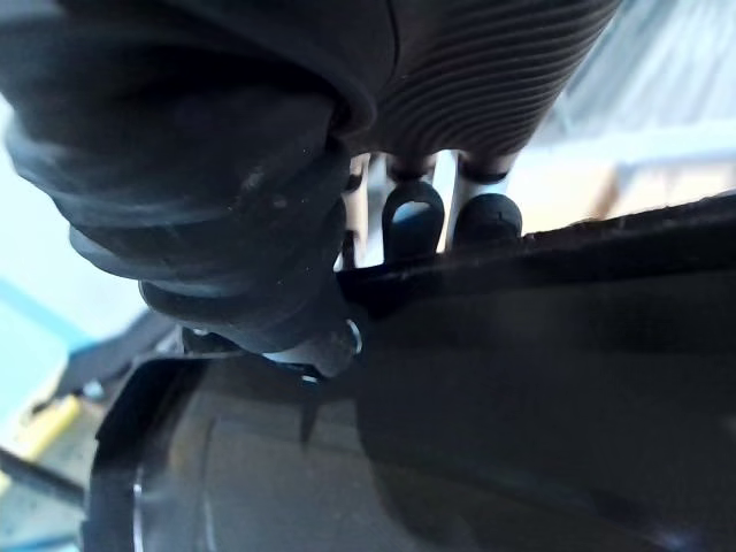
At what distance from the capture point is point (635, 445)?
88 millimetres

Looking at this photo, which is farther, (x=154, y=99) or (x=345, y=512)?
(x=345, y=512)

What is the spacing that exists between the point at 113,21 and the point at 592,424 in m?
0.127

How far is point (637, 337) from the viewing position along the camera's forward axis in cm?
9.4

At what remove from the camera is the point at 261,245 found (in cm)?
6.2

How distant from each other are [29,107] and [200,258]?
0.028 metres

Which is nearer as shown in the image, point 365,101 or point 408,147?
point 365,101

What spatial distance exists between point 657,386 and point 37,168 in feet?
0.447

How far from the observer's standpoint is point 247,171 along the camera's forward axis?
5.2 cm

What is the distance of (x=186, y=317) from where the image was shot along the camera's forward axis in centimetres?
7.1

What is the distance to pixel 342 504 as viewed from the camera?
124mm

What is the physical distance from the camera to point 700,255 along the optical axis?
3.41 inches

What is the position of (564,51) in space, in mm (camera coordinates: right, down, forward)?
(39, -45, 65)

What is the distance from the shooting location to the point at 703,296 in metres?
0.088

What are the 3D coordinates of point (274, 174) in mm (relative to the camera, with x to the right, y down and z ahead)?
(-14, -19, 56)

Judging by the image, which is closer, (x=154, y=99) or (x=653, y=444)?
(x=154, y=99)

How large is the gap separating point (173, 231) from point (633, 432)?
11.7 cm
